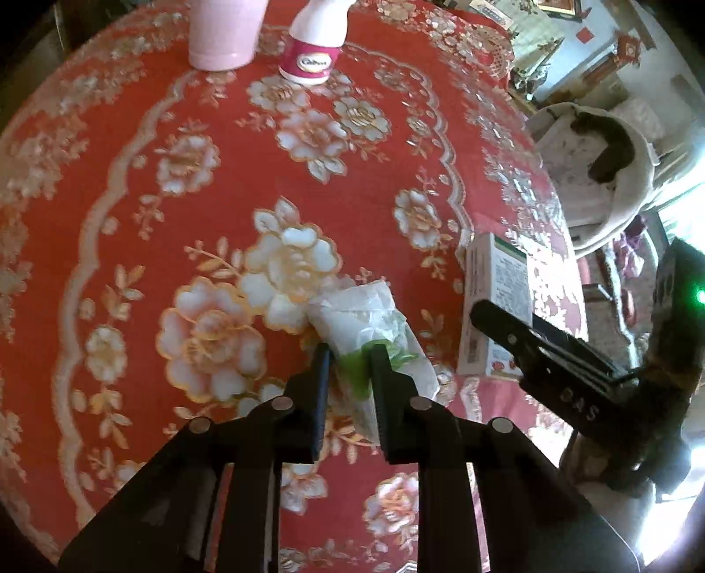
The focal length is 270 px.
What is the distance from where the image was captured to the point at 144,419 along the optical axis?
0.317ft

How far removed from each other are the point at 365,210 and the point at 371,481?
172 mm

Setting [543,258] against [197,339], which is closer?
[197,339]

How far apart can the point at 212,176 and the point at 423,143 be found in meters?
0.188

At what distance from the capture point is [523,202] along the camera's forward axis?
0.898 feet

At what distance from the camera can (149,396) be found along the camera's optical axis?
102 millimetres

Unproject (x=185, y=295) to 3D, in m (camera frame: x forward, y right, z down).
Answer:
(0.123, -0.085, 0.004)

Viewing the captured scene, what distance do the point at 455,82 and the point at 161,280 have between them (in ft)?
1.577

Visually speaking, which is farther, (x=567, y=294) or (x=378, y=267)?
(x=567, y=294)

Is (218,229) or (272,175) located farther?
(272,175)

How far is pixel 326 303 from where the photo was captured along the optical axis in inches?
4.97

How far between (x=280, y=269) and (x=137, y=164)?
0.128 meters

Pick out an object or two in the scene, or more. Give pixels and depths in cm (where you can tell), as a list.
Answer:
- red flowered cloth [132, 185]: 12.3 cm
- pale chair [595, 176]

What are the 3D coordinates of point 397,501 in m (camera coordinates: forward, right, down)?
(0.130, 0.030, 0.134)

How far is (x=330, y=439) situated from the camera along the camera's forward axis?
130 mm

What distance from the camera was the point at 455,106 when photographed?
28.6 centimetres

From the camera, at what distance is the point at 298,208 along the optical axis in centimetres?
15.9

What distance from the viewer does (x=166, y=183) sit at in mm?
132
